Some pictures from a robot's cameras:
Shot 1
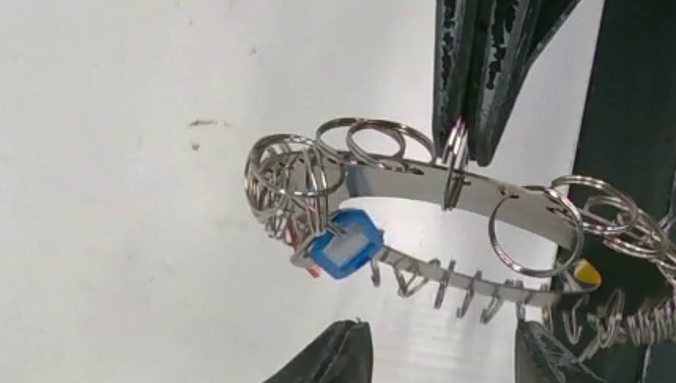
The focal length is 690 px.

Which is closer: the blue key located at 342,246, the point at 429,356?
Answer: the blue key located at 342,246
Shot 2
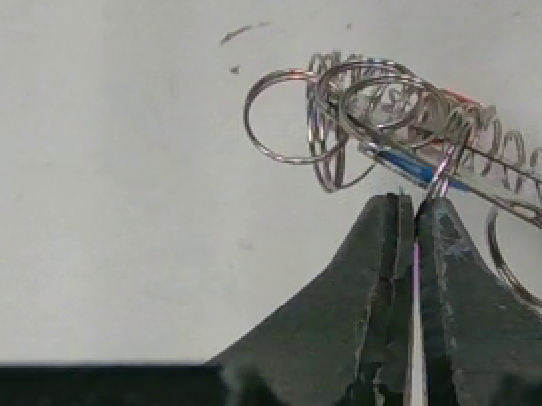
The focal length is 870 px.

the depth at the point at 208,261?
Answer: 39.5 cm
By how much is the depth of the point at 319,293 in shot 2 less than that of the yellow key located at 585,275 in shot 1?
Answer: 6.4 cm
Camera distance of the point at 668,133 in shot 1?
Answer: 39.6 cm
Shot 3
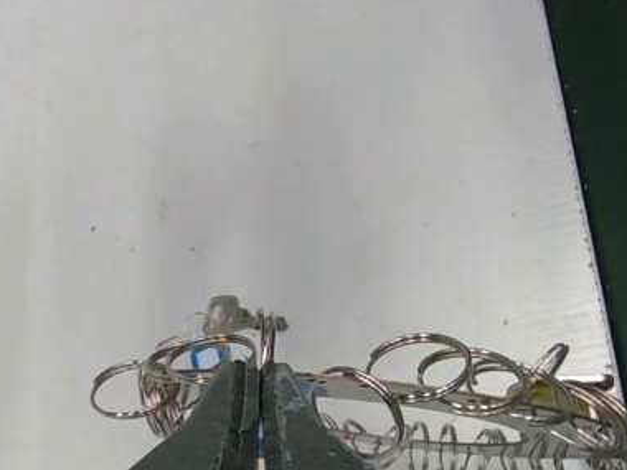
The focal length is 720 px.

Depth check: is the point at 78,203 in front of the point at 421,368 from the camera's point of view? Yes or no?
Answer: no
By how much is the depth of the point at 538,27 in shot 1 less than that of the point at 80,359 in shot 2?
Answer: 28.2 cm
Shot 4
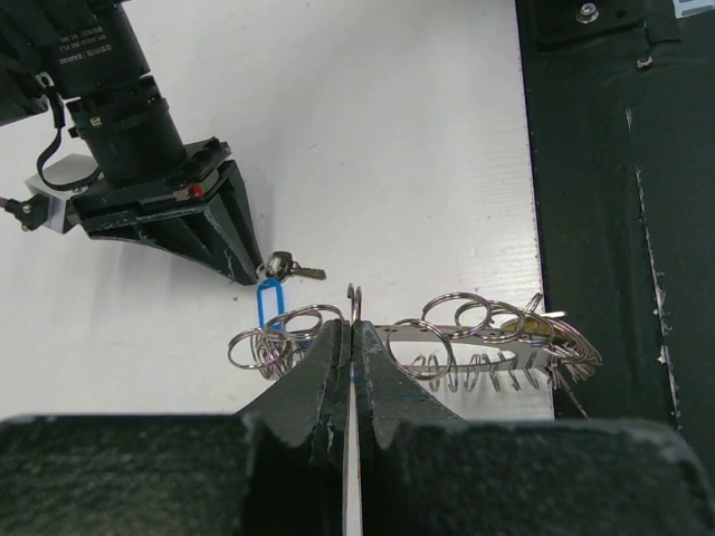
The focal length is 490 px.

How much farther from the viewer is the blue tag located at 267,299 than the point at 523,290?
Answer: 7.0 cm
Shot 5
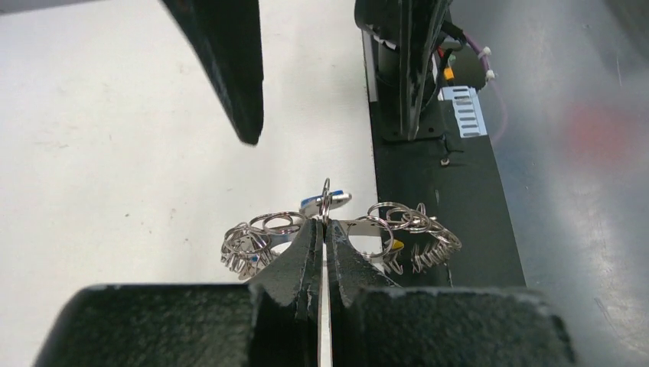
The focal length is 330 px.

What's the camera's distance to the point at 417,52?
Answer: 12.5 cm
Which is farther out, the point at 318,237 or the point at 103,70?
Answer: the point at 103,70
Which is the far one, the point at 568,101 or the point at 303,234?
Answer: the point at 568,101
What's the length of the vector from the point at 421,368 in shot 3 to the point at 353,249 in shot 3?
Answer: 7.6 cm
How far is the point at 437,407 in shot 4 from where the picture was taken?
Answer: 8.1 cm
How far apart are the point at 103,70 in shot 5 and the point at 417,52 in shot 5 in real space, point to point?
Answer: 52.8 cm
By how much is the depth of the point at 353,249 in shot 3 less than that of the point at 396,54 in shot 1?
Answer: 6.8 cm
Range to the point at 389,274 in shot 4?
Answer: 35.0 cm
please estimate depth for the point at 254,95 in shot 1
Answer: 45.3 cm
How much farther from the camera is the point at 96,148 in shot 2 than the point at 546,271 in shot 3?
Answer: 11.4 cm
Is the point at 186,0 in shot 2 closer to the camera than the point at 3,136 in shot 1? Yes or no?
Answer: yes
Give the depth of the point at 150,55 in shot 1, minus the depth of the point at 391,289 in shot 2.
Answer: 37.5 cm
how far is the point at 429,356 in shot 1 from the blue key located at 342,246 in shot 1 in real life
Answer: 23.5 cm
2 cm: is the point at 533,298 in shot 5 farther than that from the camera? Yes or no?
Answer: yes
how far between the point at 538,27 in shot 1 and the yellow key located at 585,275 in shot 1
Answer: 6.1 cm
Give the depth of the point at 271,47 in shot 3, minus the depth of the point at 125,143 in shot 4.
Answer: 14.7 cm
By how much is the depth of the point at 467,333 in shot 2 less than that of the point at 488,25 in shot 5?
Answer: 34.6 cm
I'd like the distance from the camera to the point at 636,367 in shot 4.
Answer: 27.6 cm
